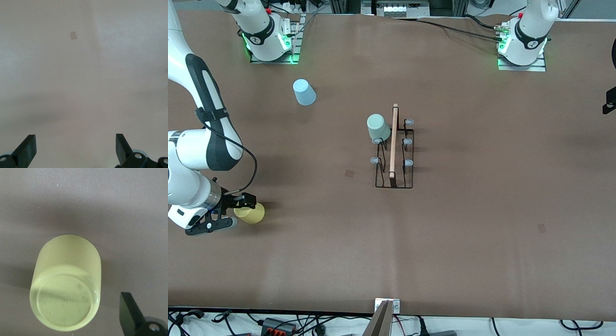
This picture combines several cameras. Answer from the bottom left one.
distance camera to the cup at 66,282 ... 160 mm.
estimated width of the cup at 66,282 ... 57 mm.
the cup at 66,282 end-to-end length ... 97 mm.
